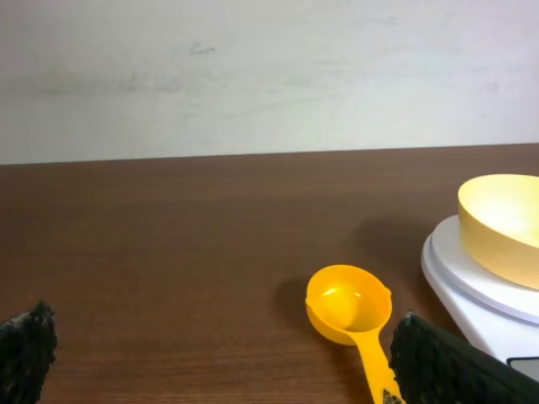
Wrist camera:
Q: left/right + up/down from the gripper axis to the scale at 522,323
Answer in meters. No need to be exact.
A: 0.22 m right; 0.13 m down
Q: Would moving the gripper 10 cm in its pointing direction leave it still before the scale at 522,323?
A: yes
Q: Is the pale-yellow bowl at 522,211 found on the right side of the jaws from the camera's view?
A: yes
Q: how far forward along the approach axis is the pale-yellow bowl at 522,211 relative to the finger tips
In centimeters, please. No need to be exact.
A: about 23 cm
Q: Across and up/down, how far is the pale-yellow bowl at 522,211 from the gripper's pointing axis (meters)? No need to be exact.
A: 0.27 m right; 0.08 m down
